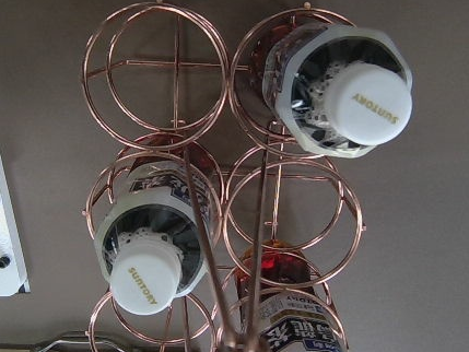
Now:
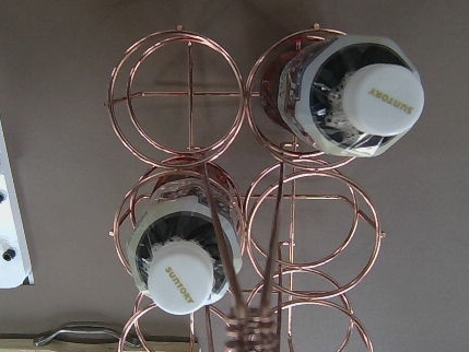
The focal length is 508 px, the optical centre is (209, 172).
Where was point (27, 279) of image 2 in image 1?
[23, 287]
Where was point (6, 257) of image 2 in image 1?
[0, 264]
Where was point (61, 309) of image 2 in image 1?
[58, 319]
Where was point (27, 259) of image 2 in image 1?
[23, 266]
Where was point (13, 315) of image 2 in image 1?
[9, 324]
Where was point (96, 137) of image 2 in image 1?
[92, 138]
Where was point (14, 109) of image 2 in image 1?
[7, 110]
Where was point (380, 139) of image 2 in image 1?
moved
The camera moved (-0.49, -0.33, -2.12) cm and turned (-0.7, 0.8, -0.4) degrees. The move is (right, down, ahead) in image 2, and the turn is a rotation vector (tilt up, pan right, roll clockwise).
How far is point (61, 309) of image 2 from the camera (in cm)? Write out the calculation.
Same point in image 1: (58, 319)
Lens distortion: small
Without the rotation = (58, 319) rotated by (0.7, -0.8, 0.4) degrees = (50, 312)
Shift in x = 50 - 61 = -11 px
Pixels from centre = 50 - 209 = -159 px
Depth = (focal length × move right - pixels from centre × move ahead) / shift = (508 × (-0.49) - (-159) × (-2.12)) / (-11) = (-248.92 - 337.08) / (-11) = -586 / (-11) = 53.3 cm
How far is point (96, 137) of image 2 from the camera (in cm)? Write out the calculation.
Same point in image 1: (92, 138)
Lens distortion: small
Without the rotation = (92, 138) rotated by (0.7, -0.8, 0.4) degrees = (85, 131)
Shift in x = 85 - 96 = -11 px
Pixels from centre = 85 - 209 = -124 px
Depth = (focal length × move right - pixels from centre × move ahead) / shift = (508 × (-0.49) - (-124) × (-2.12)) / (-11) = (-248.92 - 262.88) / (-11) = -511.8 / (-11) = 46.5 cm
